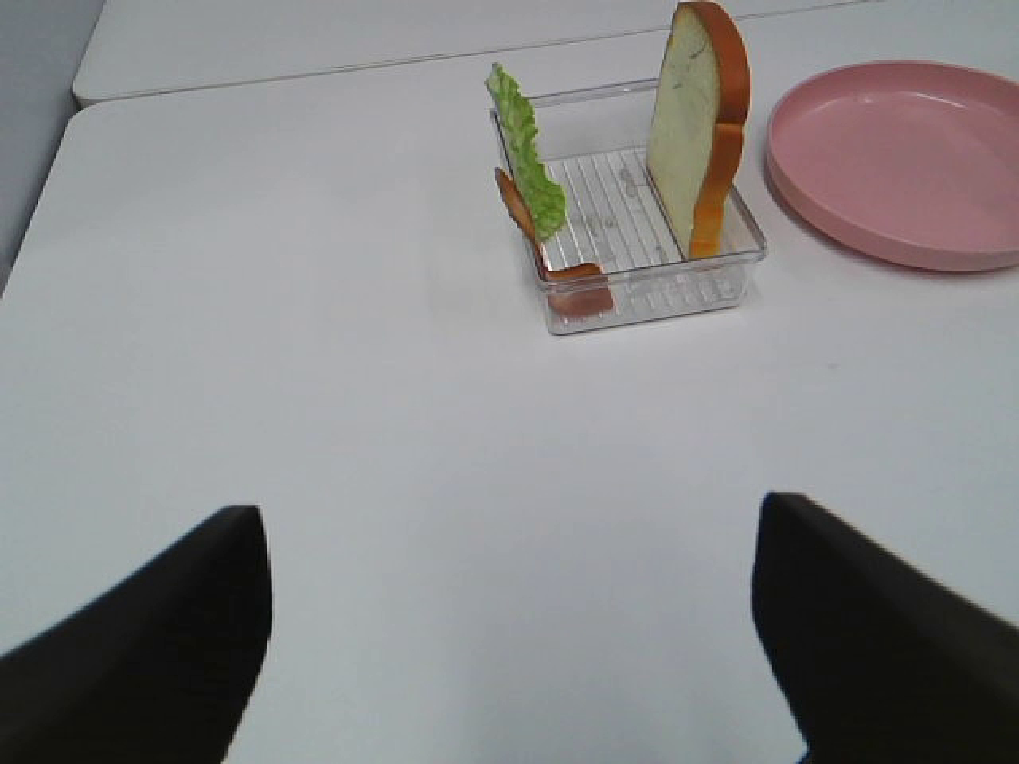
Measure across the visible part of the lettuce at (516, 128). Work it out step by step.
Physical size ≈ 11.1 cm
Edges: (493, 66), (555, 230)
Size in pixels = √((555 - 493)² + (230 - 66)²) = 175 px
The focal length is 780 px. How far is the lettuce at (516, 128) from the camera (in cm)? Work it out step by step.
Depth = focal length × physical size / size in pixels = 780 × 11.1 / 175 = 49.5 cm
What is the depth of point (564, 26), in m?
0.717
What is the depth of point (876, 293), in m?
0.485
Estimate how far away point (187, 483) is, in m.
0.420
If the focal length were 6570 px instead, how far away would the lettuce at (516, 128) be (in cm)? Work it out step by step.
Depth = focal length × physical size / size in pixels = 6570 × 11.1 / 175 = 416.7 cm
